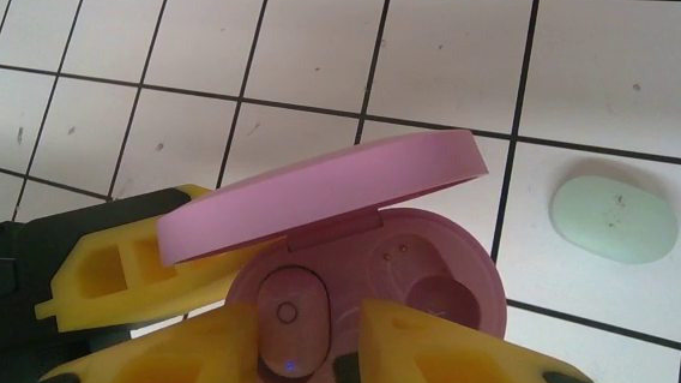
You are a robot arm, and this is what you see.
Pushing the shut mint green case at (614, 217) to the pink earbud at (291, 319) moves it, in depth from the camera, closer
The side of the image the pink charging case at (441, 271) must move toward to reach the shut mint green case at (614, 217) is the right.
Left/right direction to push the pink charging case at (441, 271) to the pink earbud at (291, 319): left.
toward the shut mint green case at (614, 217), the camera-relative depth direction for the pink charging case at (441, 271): farther
